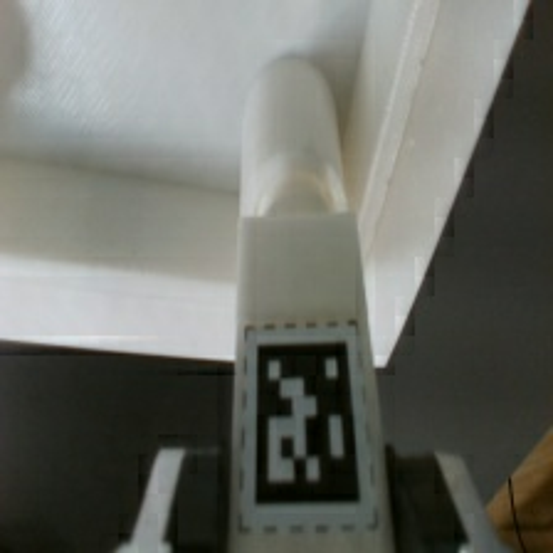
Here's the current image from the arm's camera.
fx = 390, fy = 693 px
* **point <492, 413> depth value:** 23.7 cm
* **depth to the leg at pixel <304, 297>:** 8.1 cm
